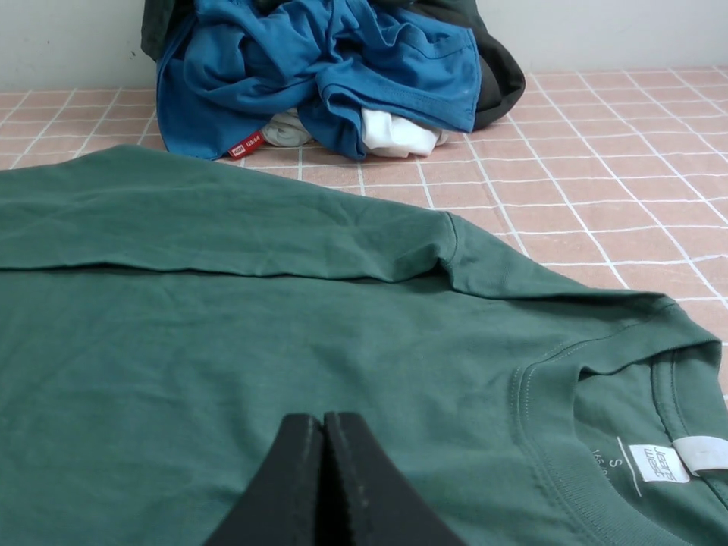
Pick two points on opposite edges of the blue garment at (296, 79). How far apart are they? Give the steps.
Real size ≈ 27.0 cm
Opposite edges: (158, 79), (480, 79)
Size in the image = 480 - 158 = 322 px
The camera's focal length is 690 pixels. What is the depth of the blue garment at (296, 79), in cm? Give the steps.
Distance = focal length · real size / size in the image = 690 · 27.0 / 322 = 57.9 cm
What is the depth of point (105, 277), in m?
0.436
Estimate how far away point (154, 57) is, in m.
0.599
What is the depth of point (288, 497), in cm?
8.6
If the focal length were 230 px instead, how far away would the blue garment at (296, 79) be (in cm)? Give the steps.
Distance = focal length · real size / size in the image = 230 · 27.0 / 322 = 19.3 cm
